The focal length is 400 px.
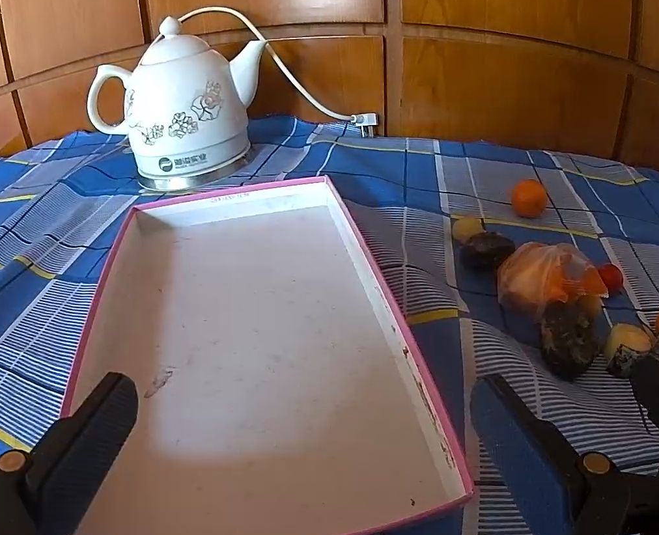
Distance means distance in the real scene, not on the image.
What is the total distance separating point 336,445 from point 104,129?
0.458 meters

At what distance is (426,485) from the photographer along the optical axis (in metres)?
0.167

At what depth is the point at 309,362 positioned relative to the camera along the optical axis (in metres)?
0.231

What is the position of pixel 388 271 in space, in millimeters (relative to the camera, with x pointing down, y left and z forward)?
(3, -43, 290)

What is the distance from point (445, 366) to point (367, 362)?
4.6cm

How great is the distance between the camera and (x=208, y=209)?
0.356 m

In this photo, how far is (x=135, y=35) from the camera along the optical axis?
521mm

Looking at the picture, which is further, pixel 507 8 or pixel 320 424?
pixel 507 8

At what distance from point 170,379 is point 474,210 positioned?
314mm

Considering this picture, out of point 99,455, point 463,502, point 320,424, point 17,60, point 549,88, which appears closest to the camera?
point 99,455

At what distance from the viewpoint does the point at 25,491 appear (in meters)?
0.051

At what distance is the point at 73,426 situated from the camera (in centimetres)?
7.1

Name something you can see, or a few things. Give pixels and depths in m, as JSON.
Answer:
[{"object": "kettle", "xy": [186, 110], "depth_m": 0.387}, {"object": "tray", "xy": [372, 273], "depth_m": 0.255}]

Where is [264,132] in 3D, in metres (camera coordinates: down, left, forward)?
(-0.202, 0.096, 0.569)

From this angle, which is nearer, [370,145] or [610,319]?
[610,319]

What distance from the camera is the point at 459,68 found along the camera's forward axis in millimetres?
499

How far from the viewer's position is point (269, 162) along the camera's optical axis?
1.566 ft

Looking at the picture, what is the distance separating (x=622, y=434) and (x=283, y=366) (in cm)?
20.1
